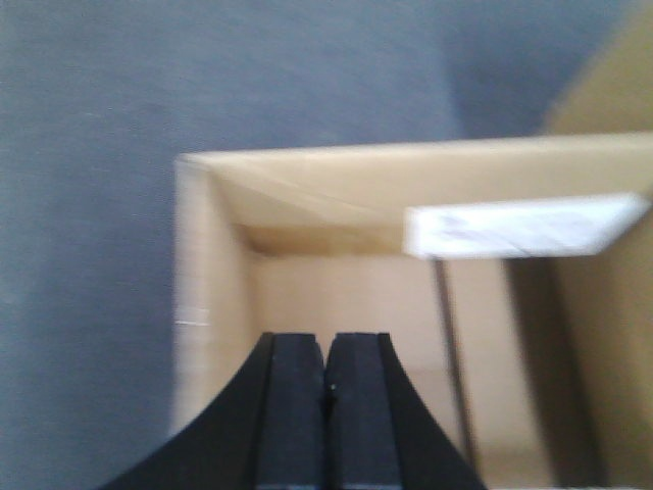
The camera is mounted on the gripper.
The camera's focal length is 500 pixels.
The photo places the white label at 521,228 at a depth of 24 centimeters.
The z-distance from the camera to the open box at 336,296 is 31 centimeters.
The camera is separated from the surface at 264,361 by 9 centimeters.
The open box at 336,296 and the white label at 521,228 sit about 12 centimeters from each other.
The estimated depth of the surface at 212,72 from the camera is 39 centimeters.
The surface at 290,34 appears at a camera distance of 40 centimeters.
